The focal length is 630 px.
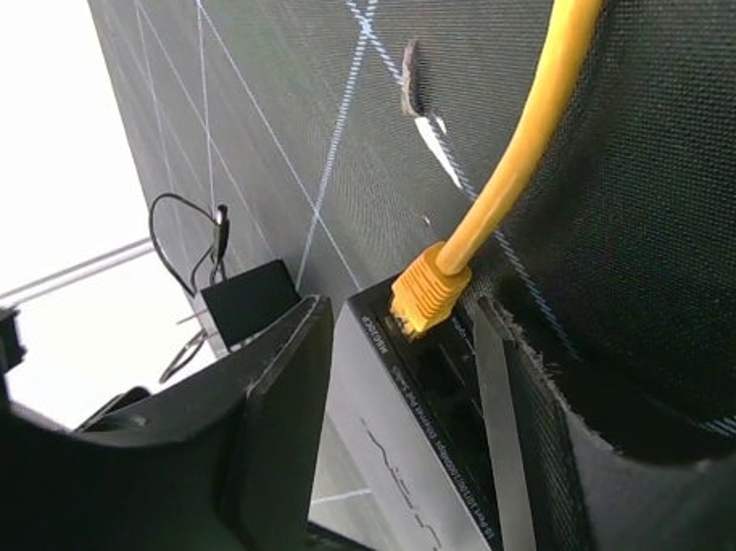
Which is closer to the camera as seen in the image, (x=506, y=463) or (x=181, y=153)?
(x=506, y=463)

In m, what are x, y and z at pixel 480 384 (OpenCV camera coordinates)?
(0.026, 0.025, 0.145)

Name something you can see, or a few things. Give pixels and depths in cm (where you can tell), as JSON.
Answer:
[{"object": "yellow plug", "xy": [427, 287], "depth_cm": 14.2}, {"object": "small black adapter block", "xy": [245, 300], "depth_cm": 31.9}, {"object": "orange cable", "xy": [551, 89]}]

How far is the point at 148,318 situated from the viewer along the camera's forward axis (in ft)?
3.66

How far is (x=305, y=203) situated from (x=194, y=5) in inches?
4.14

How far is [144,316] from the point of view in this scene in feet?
3.65

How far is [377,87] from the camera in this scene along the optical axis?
0.15 metres

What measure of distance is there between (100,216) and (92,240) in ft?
0.25

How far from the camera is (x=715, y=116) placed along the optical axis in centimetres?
7.6

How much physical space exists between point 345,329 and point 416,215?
0.04 metres

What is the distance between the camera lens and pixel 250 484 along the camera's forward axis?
0.256ft

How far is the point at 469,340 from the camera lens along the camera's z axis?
0.513ft

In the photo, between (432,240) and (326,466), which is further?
(326,466)

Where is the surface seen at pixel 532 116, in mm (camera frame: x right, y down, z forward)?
(26, -25, 96)

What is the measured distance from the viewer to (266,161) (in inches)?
10.91

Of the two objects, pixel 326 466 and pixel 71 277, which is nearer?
pixel 326 466

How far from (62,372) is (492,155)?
1.09 metres

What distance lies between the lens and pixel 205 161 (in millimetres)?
407
